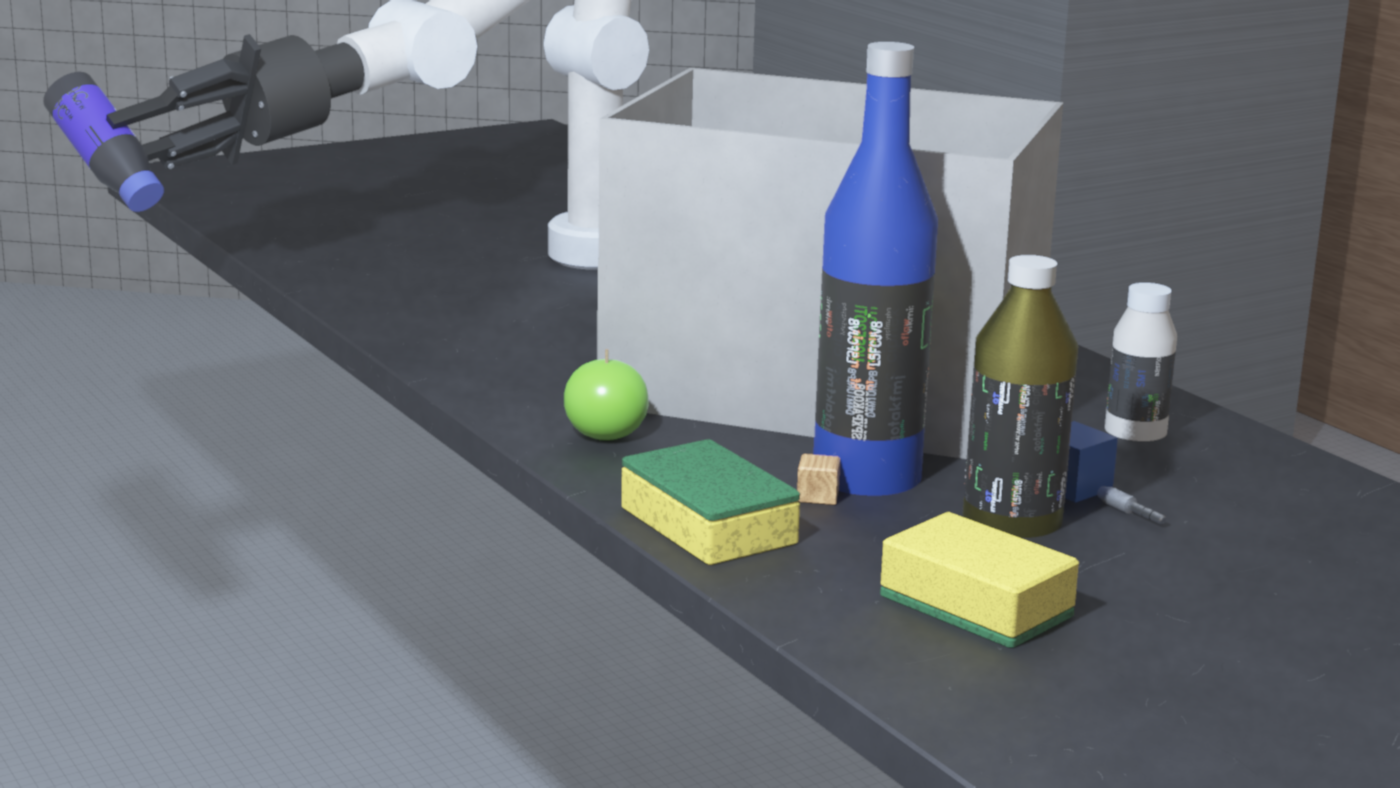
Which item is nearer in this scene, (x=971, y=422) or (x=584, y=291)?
(x=971, y=422)

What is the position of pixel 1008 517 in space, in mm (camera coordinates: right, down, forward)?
(201, 81, 1401)

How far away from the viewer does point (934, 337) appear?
151.3 centimetres

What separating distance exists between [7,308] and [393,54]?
2.465 m

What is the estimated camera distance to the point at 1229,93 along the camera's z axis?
3041 mm

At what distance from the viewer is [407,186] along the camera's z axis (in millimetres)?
2208

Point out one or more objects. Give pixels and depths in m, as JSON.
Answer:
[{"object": "bottle", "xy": [102, 141], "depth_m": 1.620}]

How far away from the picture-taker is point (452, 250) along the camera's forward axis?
1.995 metres

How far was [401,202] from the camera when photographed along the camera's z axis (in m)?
2.149

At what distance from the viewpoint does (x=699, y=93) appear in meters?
1.720

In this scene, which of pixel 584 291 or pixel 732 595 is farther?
pixel 584 291

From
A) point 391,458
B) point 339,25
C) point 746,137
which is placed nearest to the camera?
point 746,137

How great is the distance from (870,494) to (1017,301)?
0.181 meters

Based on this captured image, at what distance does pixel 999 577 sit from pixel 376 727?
56.63 inches

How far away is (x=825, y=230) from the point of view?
1.435 meters

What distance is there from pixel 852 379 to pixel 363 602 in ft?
5.102

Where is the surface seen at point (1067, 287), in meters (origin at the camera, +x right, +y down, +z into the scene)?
(0.511, -0.148, 2.989)

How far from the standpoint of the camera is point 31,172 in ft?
13.342
